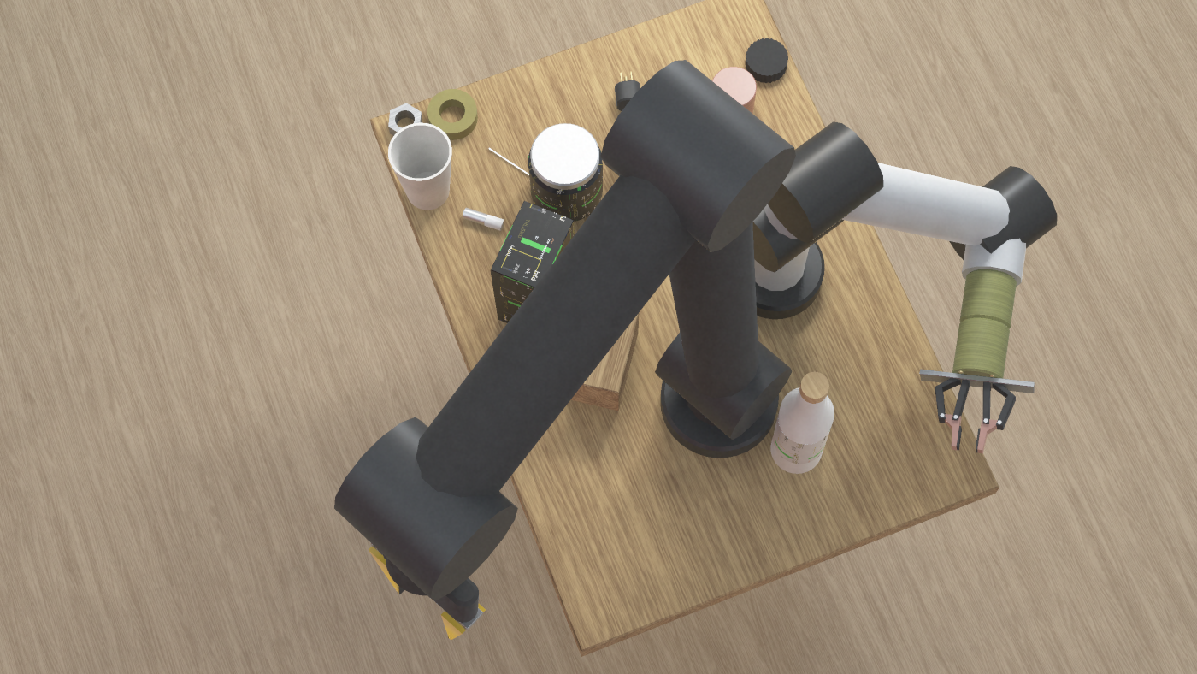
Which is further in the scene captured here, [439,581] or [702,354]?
[702,354]

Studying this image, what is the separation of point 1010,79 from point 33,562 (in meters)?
1.667

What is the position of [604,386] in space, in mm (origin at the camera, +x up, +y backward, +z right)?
(-56, -2304, 6)

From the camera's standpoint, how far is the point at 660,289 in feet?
7.930

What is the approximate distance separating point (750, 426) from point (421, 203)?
1.601 ft

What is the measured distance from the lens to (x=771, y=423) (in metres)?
2.331

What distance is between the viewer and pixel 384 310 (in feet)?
10.041

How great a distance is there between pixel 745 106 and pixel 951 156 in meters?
0.795

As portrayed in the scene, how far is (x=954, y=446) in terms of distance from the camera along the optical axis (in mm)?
2227

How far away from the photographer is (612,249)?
5.168ft

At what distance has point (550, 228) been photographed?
2273 millimetres

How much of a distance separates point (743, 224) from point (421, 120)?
96.3 centimetres

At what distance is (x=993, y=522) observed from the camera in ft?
9.646

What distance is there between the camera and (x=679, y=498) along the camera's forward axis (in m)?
2.328

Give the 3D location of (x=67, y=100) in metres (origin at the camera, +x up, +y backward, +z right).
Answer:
(0.374, -3.187, -0.841)

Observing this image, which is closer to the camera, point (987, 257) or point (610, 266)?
point (610, 266)

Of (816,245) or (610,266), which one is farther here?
(816,245)
